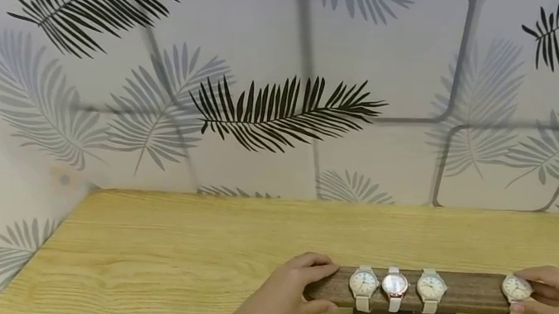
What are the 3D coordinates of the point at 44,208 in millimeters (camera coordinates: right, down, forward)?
(-342, 88, 704)

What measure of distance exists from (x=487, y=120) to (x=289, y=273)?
352mm

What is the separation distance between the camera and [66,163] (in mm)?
745

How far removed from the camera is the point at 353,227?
65.9 centimetres

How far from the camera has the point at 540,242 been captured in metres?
0.589

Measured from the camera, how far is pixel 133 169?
0.752 metres

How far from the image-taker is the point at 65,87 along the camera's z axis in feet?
2.153

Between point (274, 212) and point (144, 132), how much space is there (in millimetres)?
236

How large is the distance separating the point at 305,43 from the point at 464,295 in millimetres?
383

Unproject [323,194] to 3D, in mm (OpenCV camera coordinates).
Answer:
(75, 71, 717)

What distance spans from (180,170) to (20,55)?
0.855ft

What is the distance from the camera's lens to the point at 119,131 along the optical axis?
2.302 ft

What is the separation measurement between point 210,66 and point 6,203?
0.337m

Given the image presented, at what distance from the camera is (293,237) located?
65.2cm

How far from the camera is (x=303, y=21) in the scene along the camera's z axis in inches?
20.57

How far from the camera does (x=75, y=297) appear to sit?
60.1cm

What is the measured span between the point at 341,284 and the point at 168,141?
14.50 inches

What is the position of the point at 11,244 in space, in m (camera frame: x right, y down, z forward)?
(-0.360, 0.135, 0.652)
